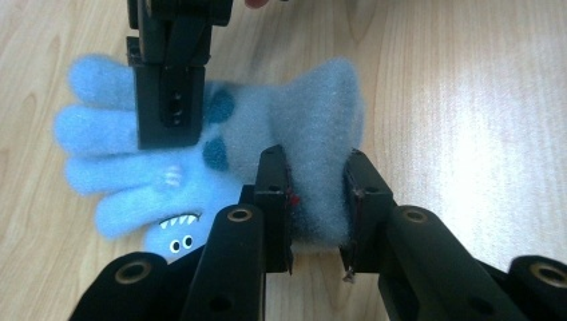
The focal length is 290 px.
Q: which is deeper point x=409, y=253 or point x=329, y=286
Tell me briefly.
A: Probably point x=329, y=286.
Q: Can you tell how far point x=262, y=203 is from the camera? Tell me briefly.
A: I'd estimate 0.075 meters.
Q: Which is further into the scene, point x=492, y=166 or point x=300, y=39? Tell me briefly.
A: Point x=300, y=39 is further.
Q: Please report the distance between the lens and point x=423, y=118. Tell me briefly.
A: Point x=423, y=118 sits about 0.131 meters away.
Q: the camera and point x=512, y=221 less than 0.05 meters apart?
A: nope
